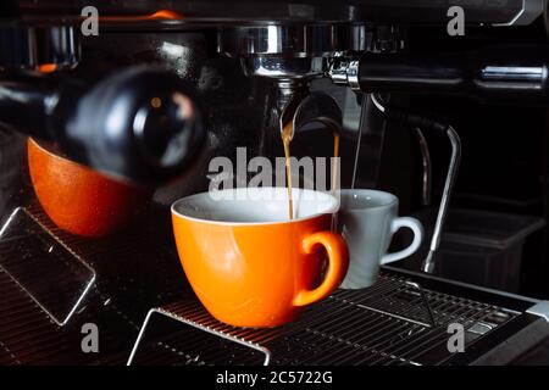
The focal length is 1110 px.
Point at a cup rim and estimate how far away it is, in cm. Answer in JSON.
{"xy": [255, 223], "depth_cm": 67.2}
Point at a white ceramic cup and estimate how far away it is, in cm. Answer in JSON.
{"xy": [372, 233], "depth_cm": 78.1}
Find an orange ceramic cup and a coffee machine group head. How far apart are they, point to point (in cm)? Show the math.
Orange ceramic cup: pixel (259, 252), depth: about 67.3 cm
Coffee machine group head: pixel (294, 60), depth: about 68.8 cm
Gap in the image plane: about 12.1 cm
Depth gap = 68.8 - 67.3 = 1.5 cm
Straight-line distance = sqrt(gap in the image plane^2 + depth gap^2) = sqrt(12.1^2 + 1.5^2) = 12.2 cm
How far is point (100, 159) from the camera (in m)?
0.453
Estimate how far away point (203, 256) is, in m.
0.686
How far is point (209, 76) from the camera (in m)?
0.774
